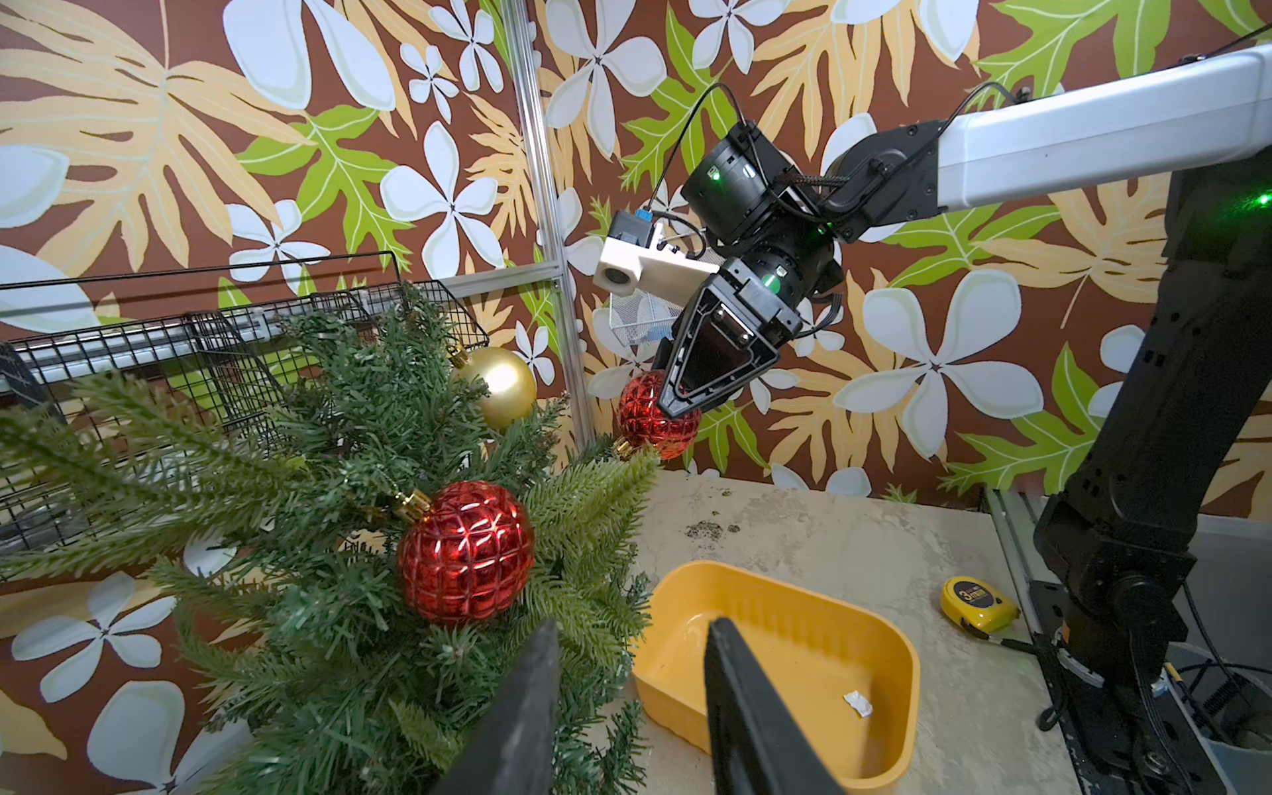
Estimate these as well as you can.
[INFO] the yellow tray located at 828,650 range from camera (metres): 0.45
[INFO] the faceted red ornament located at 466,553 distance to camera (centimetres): 17
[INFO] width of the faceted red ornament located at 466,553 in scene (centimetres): 5
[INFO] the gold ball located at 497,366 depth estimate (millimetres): 280
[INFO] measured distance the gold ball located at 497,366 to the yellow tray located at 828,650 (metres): 0.42
